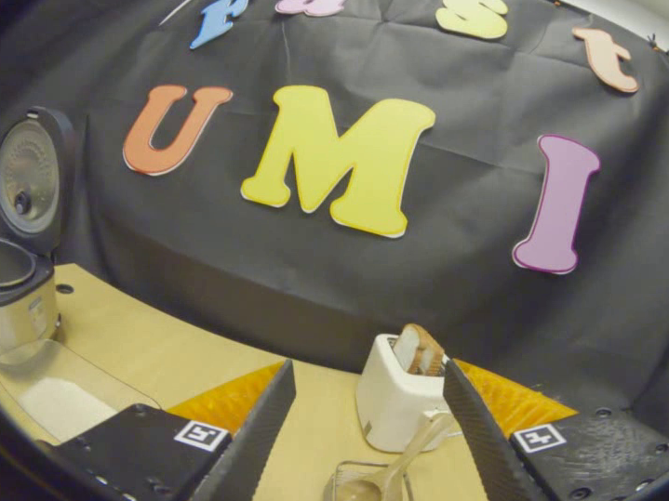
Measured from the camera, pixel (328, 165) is 0.593 m away.
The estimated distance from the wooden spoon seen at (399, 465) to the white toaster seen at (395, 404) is 0.097 m.
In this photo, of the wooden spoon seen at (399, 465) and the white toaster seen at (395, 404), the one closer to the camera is the wooden spoon.
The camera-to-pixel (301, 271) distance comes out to 0.605 m.
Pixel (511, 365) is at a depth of 0.538 m.
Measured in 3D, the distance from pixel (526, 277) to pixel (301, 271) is 0.441 m.
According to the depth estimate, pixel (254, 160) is 0.638 m from the camera.
